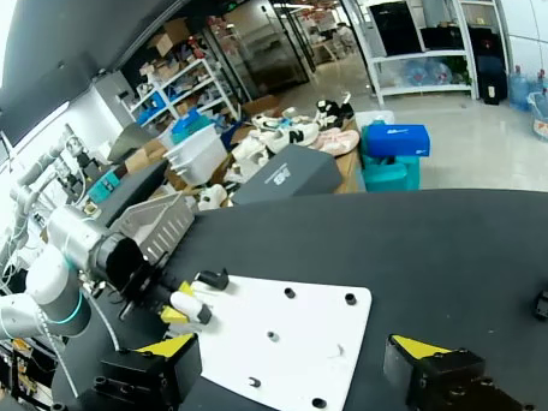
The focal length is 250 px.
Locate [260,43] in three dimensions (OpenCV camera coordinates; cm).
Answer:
(-34.3, -334.9, 444.9)

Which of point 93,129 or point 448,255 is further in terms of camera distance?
point 93,129

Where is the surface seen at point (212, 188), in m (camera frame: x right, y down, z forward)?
(-0.288, -0.086, 1.160)

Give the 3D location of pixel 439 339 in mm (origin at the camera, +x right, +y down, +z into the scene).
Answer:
(164, 128, 186)

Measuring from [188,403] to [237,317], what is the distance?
14.4 cm

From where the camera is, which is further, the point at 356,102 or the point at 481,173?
the point at 356,102

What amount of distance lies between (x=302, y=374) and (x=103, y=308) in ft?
1.910

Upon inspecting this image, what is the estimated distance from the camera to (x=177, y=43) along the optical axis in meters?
2.932

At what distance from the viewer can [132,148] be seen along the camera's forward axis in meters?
3.529

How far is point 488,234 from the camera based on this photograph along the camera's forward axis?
9.43 inches

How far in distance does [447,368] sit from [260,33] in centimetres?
558.6

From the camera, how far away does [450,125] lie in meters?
1.823

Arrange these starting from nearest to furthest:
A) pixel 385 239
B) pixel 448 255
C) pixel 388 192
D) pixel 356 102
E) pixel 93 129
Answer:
pixel 448 255, pixel 385 239, pixel 388 192, pixel 356 102, pixel 93 129

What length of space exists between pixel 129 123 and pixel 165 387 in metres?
5.487

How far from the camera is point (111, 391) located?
4.7cm

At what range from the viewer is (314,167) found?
807 mm

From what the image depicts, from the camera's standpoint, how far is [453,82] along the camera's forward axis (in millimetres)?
2119

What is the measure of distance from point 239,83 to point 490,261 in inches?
144.44

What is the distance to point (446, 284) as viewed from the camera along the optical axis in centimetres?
22.6

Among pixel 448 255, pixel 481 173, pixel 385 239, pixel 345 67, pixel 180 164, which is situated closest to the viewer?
pixel 448 255

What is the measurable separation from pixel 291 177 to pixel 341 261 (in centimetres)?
51.9

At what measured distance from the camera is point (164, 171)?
1.519 metres
